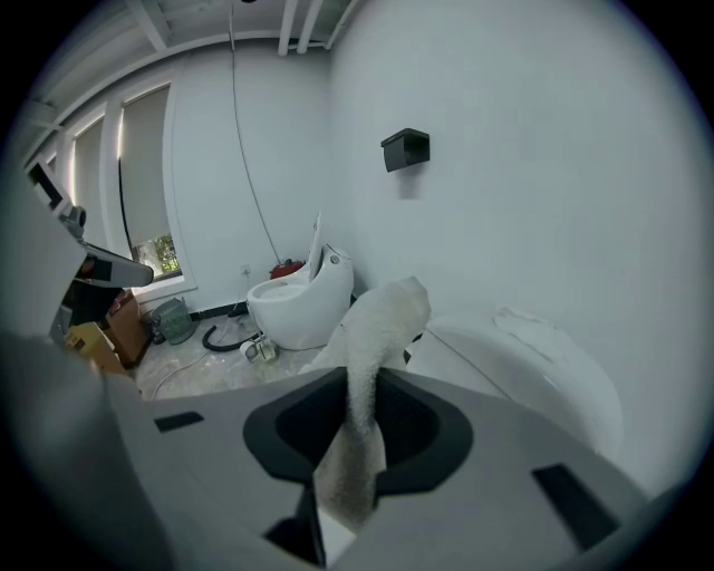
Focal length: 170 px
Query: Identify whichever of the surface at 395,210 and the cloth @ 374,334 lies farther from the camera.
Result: The surface at 395,210 is farther.
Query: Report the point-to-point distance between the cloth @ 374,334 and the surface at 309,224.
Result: I'd say 60.9 inches.
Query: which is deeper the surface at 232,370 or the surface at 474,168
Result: I think the surface at 232,370.
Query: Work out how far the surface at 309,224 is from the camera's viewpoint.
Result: Its depth is about 57.1 inches.
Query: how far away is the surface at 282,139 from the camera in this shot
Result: About 42.4 inches from the camera.
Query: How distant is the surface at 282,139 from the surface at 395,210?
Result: My estimate is 49.1 inches.
